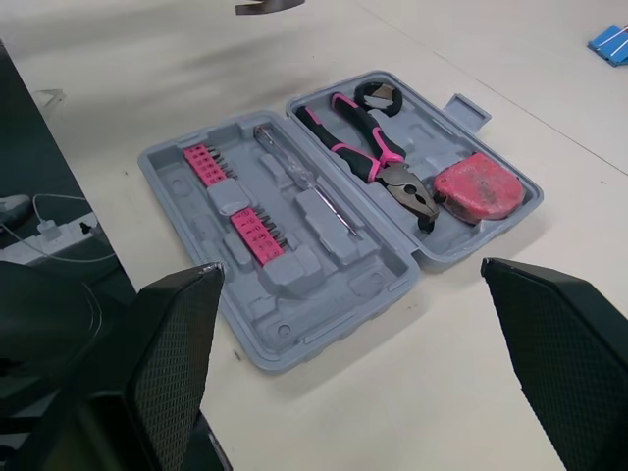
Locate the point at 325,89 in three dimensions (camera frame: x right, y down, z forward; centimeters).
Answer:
(0.7, -13.7, 36.3)

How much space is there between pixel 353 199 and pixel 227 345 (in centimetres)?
13.3

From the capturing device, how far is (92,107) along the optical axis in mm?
359

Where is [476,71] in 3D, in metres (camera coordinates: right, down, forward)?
(0.183, -0.190, 0.444)

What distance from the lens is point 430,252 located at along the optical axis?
0.26 meters

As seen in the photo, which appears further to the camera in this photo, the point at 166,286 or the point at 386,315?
the point at 386,315

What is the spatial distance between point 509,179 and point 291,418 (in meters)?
0.23

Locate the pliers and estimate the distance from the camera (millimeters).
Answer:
[369, 162], 304 millimeters

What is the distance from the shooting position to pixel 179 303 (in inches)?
2.93

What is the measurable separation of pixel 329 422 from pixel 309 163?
0.608 feet

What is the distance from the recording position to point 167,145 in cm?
30.5

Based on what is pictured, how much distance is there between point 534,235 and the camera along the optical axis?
29.8 centimetres

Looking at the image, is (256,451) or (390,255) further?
(390,255)

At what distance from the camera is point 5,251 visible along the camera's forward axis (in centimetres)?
104.4

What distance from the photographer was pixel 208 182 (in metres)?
0.29

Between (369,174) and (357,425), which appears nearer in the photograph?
(357,425)

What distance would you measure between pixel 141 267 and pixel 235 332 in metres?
0.09

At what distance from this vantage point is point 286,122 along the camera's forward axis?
33.1cm

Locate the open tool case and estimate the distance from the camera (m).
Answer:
(315, 319), 0.237 m
